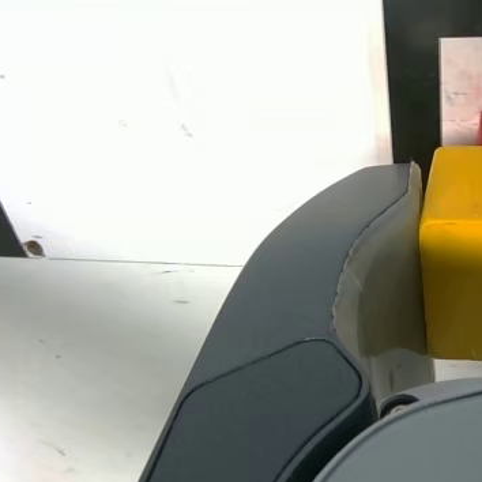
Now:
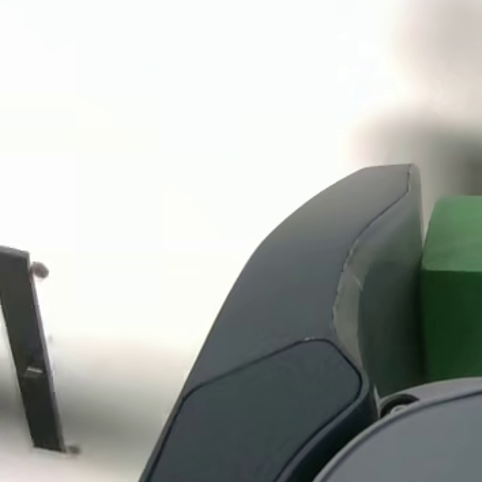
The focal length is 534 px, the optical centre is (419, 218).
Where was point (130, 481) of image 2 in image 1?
[117, 289]
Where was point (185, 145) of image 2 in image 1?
out of view
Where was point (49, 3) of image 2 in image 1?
out of view
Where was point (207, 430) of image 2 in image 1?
on the gripper
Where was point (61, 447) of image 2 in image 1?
[18, 247]
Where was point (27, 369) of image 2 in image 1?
out of view
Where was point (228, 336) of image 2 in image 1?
on the gripper
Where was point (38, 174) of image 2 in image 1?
out of view
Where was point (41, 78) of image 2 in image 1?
out of view
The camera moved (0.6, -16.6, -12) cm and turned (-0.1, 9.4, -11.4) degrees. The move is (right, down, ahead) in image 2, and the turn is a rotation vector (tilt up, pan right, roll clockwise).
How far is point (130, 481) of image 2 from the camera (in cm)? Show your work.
Match in image 1: (117, 289)
Lens distortion: small
Without the rotation = (117, 289) rotated by (0.1, -9.4, 11.4) degrees = (-21, 219)
Disparity in y = 219 - 481 = -262 px
Pixels from centre = 219 - 218 = 1 px
Depth = (focal length × move down - pixels from centre × move ahead) / disparity = (534 × (-16.6) - 1 × (-12)) / (-262) = (-8864.4 - (-12)) / (-262) = -8852.4 / (-262) = 33.8 cm
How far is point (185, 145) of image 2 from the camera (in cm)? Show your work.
Match in image 1: out of view, so can't triangulate
Estimated depth ≈ 22.1 cm
